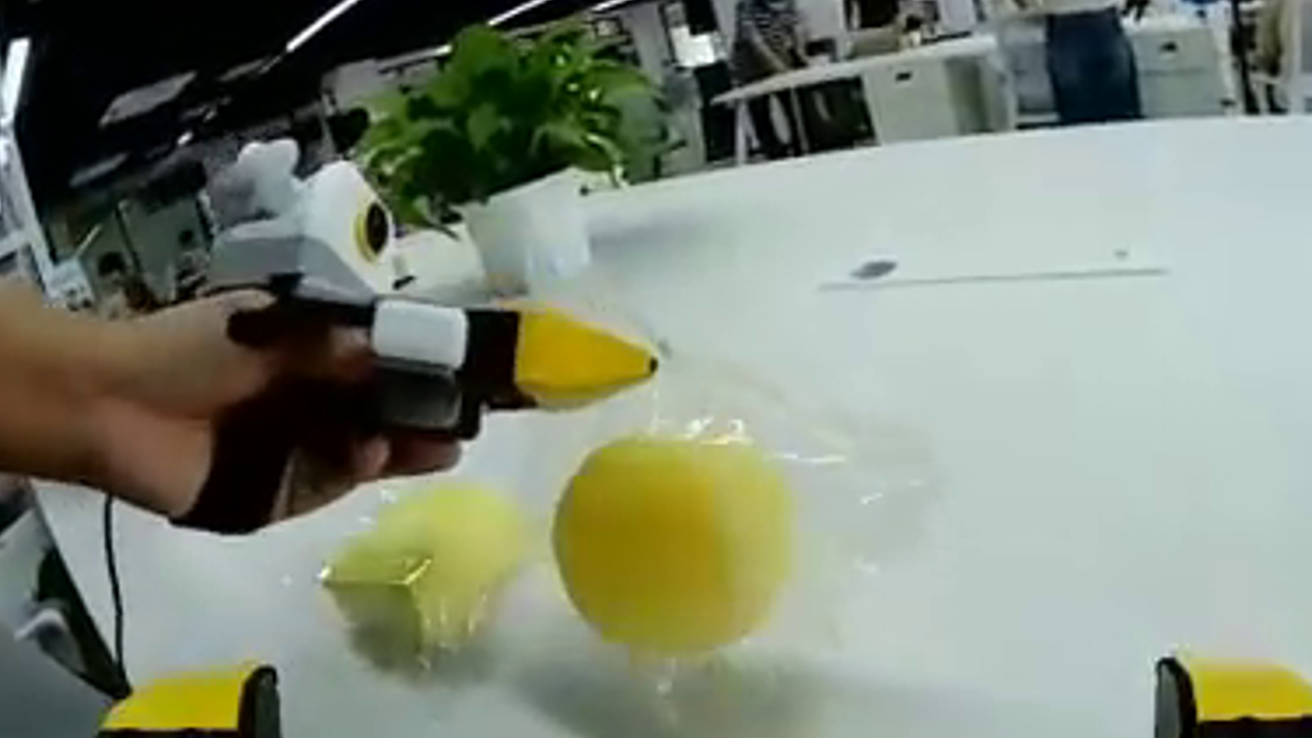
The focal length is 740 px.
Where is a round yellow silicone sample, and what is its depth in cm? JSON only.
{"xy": [673, 540], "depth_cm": 24.1}
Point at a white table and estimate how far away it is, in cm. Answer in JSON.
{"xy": [1275, 435], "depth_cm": 28.5}
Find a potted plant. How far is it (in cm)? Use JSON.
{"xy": [512, 117], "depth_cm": 78.0}
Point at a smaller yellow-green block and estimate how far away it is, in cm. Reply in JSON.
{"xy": [428, 561], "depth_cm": 32.0}
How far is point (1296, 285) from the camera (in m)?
0.40
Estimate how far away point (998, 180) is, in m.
0.81
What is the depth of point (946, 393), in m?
0.42
